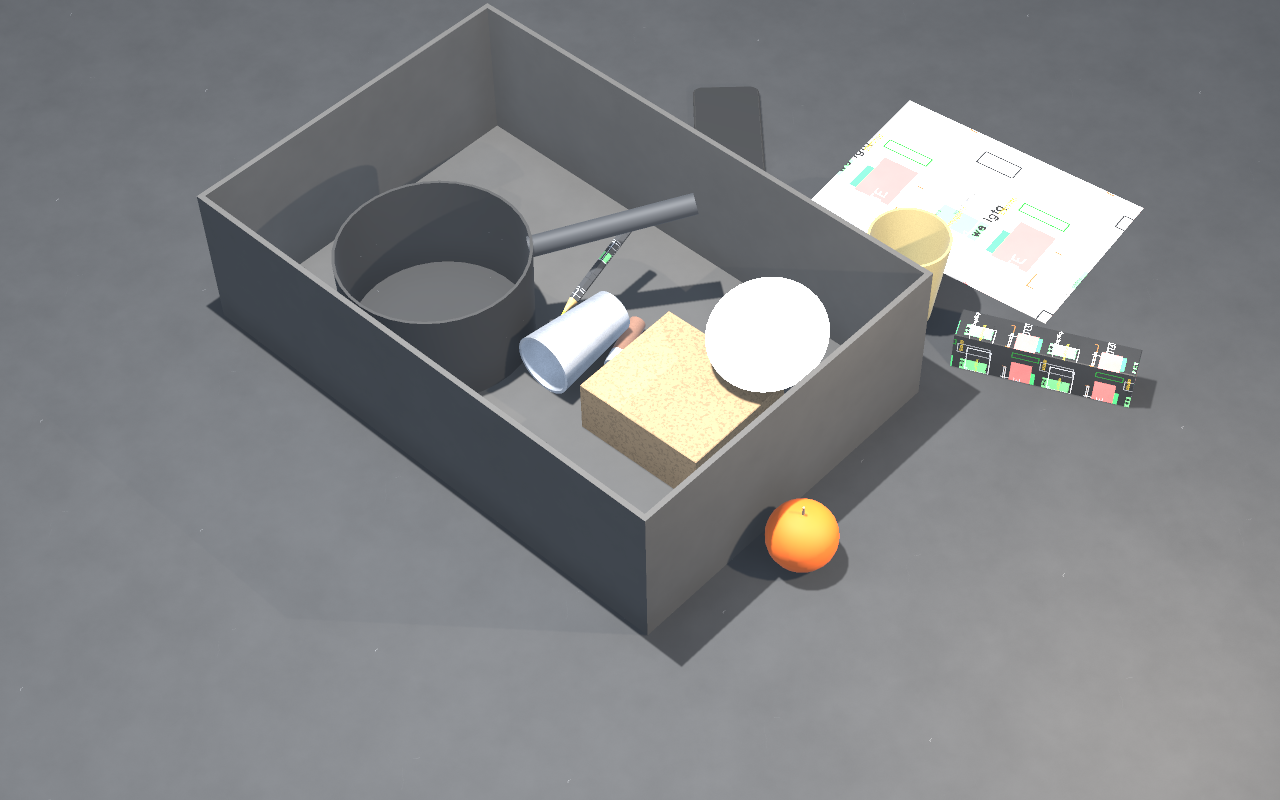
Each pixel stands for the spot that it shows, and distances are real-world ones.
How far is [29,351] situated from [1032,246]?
3.453 ft

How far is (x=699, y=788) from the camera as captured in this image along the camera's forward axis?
190.3 centimetres

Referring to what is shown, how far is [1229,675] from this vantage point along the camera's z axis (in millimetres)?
1971

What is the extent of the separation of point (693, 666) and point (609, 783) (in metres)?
0.142

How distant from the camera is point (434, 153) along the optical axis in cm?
240.1

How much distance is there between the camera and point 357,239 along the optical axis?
223.1 cm

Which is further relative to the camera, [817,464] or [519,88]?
[519,88]

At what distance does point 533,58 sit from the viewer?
2.330 m

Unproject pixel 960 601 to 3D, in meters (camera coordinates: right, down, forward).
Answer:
(0.296, 0.186, 2.029)

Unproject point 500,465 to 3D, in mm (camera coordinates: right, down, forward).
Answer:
(-128, 60, 2020)

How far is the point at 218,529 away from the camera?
2096 mm

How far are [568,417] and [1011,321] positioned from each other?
17.85 inches

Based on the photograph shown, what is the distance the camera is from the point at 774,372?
6.966ft

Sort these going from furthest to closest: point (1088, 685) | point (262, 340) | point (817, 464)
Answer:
point (262, 340) → point (817, 464) → point (1088, 685)

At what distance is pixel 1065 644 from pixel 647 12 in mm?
982

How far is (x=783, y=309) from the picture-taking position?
7.032 feet
